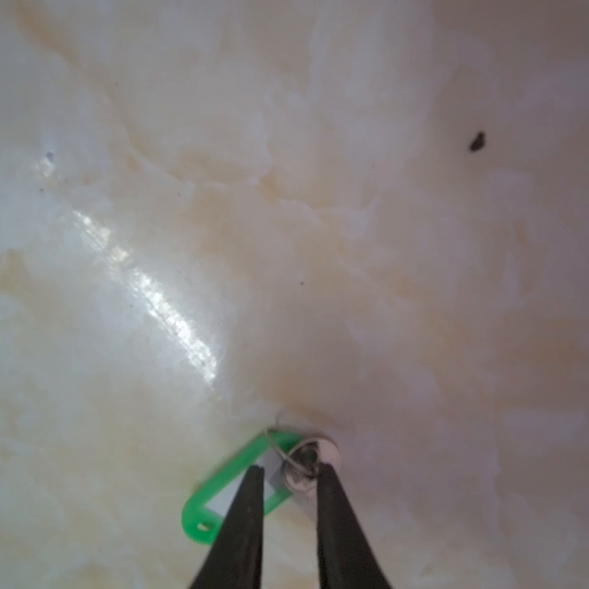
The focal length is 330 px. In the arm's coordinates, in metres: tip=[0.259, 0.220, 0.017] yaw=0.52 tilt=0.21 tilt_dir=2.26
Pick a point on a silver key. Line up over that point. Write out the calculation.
Silver key: at (307, 462)
Spot straight below the gripper: (285, 465)
Error right in the picture ≈ 0.007 m
Error up in the picture ≈ 0.000 m
Picture right, in the arm's axes = (cos(yaw), sin(yaw)) = (cos(0.52), sin(0.52)) = (0.868, 0.497)
Picture up, in the arm's axes = (-sin(yaw), cos(yaw)) = (-0.497, 0.868)
Move = error right × picture right + error up × picture up = 0.007 × (0.868, 0.497) + 0.000 × (-0.497, 0.868) = (0.006, 0.003) m
Goal = tip + move = (0.259, 0.220) + (0.006, 0.003) = (0.265, 0.223) m
Distance to move = √(0.006² + 0.003²) = 0.007 m
Lined up before moving (within 0.02 m)? 0.007 < 0.02, so yes
